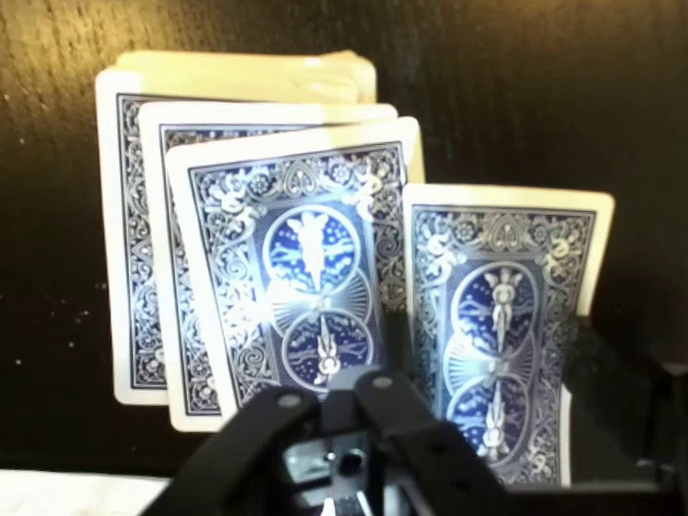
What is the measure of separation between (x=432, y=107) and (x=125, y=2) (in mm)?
84

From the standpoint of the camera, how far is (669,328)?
0.161m

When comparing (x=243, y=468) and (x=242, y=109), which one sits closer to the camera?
(x=243, y=468)

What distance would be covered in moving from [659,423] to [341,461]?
0.058 metres

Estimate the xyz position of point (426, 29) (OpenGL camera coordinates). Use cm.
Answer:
(2.1, 5.7, -15.5)

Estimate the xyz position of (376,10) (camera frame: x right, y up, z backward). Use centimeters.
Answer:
(0.8, 6.2, -15.6)

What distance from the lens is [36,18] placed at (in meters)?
0.170

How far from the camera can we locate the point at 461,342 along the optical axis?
165 mm

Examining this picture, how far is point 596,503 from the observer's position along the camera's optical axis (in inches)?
3.52

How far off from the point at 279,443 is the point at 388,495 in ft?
0.067

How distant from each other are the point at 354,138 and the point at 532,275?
5.9cm

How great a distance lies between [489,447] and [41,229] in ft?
0.468

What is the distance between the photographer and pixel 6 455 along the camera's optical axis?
0.203 meters

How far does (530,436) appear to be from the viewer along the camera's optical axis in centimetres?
17.0

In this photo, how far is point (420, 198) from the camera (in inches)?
6.27

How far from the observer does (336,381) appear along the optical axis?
0.556 ft

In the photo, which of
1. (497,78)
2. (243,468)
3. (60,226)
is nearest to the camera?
(243,468)

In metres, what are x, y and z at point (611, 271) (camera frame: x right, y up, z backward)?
(0.072, -0.004, -0.160)

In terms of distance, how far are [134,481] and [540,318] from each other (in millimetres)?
136

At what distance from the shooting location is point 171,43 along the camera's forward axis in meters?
0.165

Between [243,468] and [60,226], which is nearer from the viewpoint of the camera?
[243,468]

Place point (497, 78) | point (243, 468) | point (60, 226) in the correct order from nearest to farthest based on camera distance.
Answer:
point (243, 468) < point (497, 78) < point (60, 226)
